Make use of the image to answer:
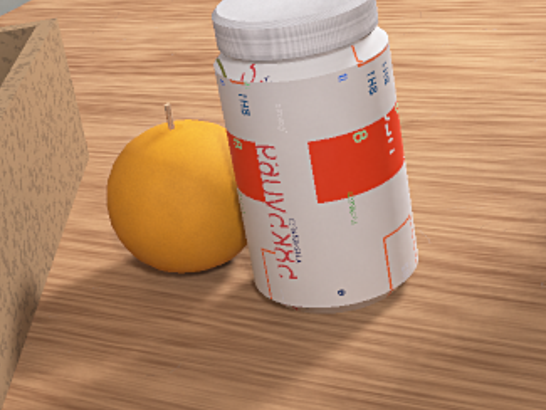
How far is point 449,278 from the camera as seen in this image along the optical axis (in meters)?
0.478

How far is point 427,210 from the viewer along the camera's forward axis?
0.532 meters

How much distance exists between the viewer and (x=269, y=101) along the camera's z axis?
430 millimetres

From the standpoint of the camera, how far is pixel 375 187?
0.447 meters

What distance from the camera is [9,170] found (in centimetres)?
49.5
